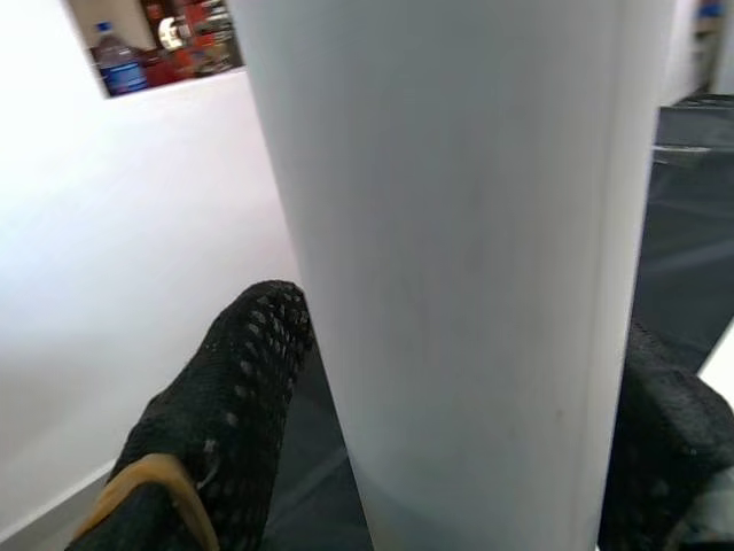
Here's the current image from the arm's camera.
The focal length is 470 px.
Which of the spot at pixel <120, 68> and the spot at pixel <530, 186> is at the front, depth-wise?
the spot at pixel <530, 186>
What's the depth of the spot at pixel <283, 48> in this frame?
about 1.7 in
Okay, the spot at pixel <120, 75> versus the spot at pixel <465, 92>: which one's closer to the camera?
the spot at pixel <465, 92>
